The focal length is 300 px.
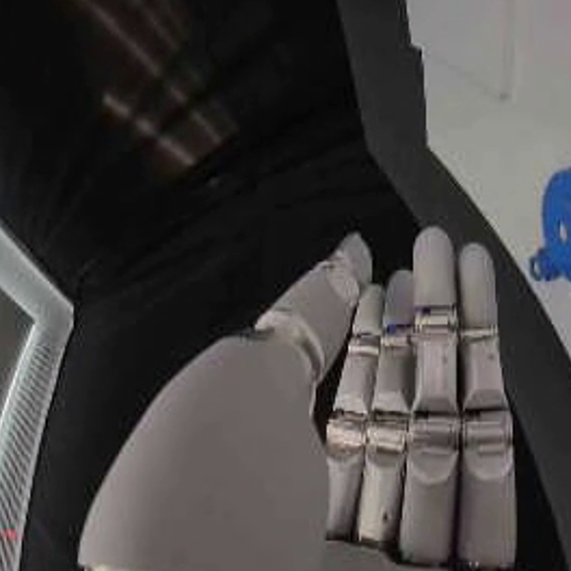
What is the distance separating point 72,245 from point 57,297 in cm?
34.0

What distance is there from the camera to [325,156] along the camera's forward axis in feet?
3.829

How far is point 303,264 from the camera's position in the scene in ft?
3.106

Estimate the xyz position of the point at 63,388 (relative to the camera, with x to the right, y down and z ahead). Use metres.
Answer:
(-1.173, 0.366, 1.262)

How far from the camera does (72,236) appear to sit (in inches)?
49.95

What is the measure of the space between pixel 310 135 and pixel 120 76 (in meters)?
0.718

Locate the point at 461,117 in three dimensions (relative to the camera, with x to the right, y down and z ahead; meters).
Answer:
(0.171, -0.143, 0.256)

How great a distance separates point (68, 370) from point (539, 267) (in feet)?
5.871

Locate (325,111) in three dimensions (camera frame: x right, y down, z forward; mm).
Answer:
(141, -524, 1054)

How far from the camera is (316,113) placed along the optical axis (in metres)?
1.058

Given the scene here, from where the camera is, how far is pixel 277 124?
1.081 meters

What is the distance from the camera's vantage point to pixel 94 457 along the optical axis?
38.01 inches

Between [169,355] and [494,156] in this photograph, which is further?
[169,355]

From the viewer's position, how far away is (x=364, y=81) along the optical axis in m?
0.559

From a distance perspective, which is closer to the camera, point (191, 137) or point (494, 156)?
point (494, 156)

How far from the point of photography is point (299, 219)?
1.059 m

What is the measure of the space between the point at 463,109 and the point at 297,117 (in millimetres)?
908

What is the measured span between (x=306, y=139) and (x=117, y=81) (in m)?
0.716

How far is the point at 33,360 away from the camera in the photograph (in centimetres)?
125.0

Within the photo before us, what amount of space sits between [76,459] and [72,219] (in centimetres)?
88.1

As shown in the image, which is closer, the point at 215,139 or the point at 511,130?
the point at 511,130
